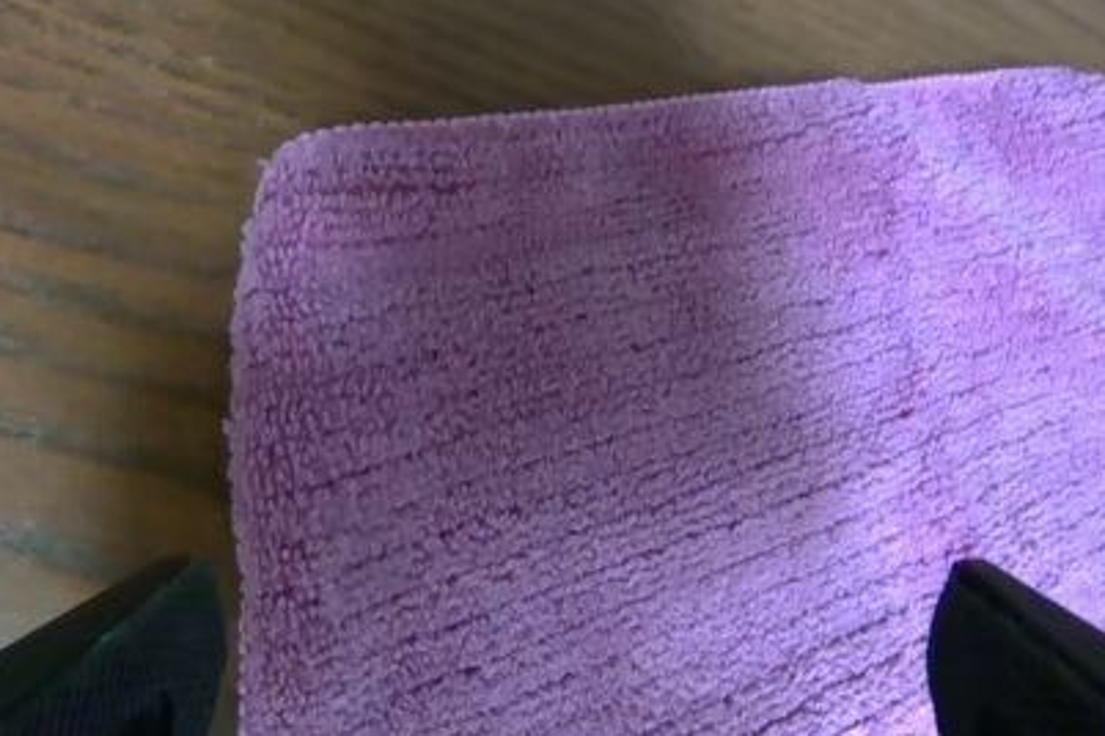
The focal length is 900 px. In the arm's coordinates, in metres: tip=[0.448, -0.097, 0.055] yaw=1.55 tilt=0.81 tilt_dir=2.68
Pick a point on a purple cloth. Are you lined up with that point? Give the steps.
Purple cloth: at (702, 358)
Where the gripper would land if lowered vertically: (417, 576)
Error right in the picture ≈ 0.054 m
Error up in the picture ≈ 0.041 m
Picture right, in the arm's axes = (cos(yaw), sin(yaw)) = (cos(1.55), sin(1.55)) = (0.021, 1.000)
Picture up, in the arm's axes = (-sin(yaw), cos(yaw)) = (-1.000, 0.021)
Move = error right · picture right + error up · picture up = 0.054 · (0.021, 1.000) + 0.041 · (-1.000, 0.021) = (-0.040, 0.055) m
New position = tip + move = (0.448, -0.097) + (-0.040, 0.055) = (0.408, -0.042) m
Length of the move = √((-0.040)² + 0.055²) = 0.068 m
Lined up (within 0.02 m)? 0.068 ≥ 0.02, so no
